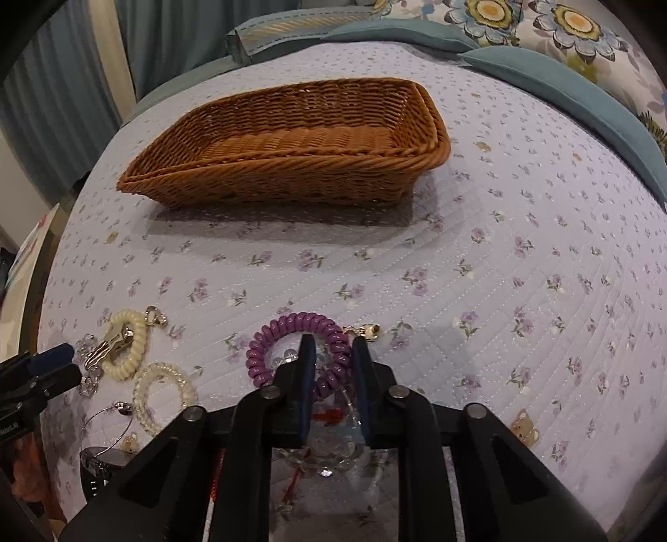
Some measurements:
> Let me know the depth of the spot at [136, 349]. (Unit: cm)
about 13.5 cm
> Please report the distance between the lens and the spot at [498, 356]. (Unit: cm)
about 11.3 cm
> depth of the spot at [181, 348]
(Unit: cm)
about 13.8 cm
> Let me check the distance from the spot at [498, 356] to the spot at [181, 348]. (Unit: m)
about 0.188 m
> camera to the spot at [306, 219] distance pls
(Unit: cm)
about 19.0 cm
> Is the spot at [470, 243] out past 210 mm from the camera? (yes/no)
no
